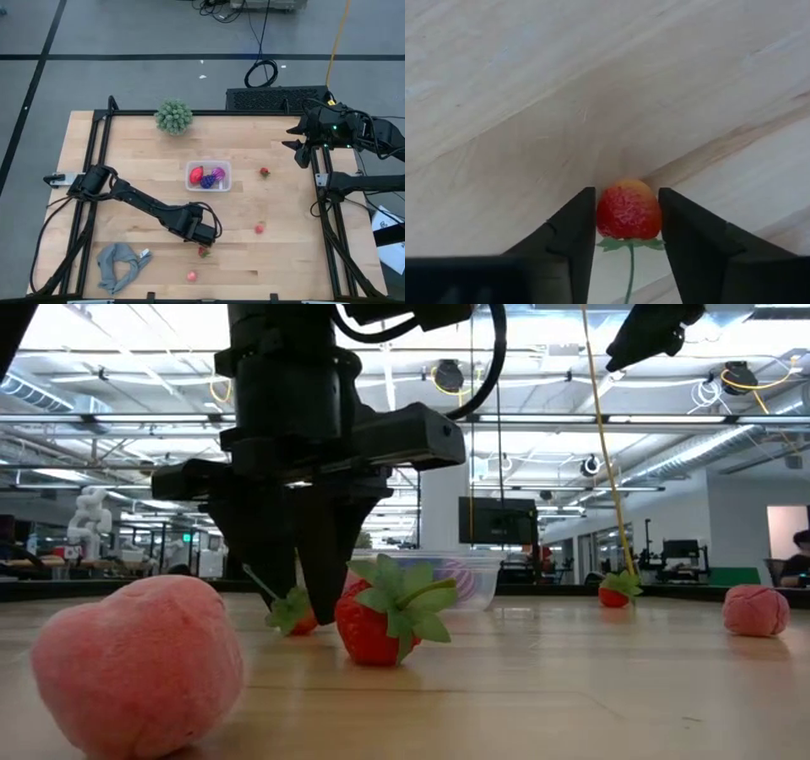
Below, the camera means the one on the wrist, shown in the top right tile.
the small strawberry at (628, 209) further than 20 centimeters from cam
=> No.
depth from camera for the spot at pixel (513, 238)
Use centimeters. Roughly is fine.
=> Estimated at 12 centimeters.
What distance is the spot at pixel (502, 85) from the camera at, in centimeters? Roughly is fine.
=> Maybe 10 centimeters.
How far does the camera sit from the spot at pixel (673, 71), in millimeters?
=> The camera is 104 millimeters from the spot at pixel (673, 71).
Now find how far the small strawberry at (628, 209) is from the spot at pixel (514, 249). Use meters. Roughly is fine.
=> Best guess: 0.05 meters.
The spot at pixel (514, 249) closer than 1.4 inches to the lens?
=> No.
